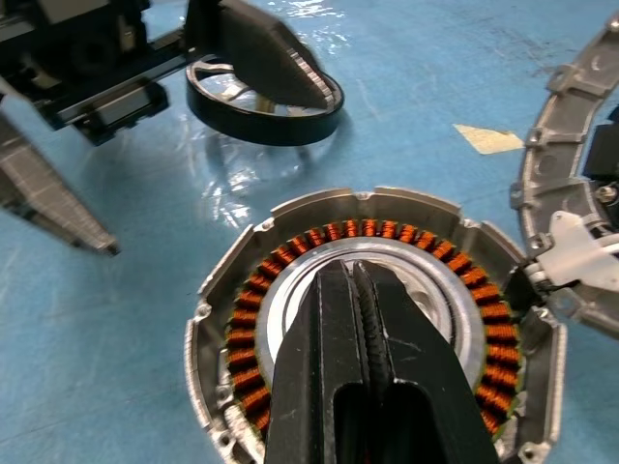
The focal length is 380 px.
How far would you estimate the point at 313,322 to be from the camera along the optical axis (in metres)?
0.07

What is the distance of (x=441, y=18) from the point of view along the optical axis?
304mm

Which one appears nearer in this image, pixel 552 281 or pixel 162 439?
pixel 552 281

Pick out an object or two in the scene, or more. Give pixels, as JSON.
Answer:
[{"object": "black-rimmed round ring", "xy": [261, 136]}]

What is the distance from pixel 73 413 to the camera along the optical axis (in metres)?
0.12

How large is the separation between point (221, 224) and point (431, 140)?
0.384 feet

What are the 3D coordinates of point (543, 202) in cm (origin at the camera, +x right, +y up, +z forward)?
(6.6, 0.9, 10.4)

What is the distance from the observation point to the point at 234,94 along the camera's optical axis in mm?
196

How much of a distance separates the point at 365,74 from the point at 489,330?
0.20m

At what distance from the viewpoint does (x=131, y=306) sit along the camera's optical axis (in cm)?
14.7

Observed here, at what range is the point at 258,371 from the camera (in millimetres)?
100

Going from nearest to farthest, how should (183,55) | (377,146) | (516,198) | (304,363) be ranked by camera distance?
(304,363) < (516,198) < (183,55) < (377,146)

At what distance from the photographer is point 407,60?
25.9cm

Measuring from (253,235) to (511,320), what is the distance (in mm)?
79

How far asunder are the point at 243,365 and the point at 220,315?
18 mm

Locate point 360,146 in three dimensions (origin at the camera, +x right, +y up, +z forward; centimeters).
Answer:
(3.0, 4.7, 20.0)

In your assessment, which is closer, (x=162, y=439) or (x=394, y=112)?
(x=162, y=439)

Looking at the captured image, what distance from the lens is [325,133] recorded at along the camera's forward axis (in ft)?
0.66
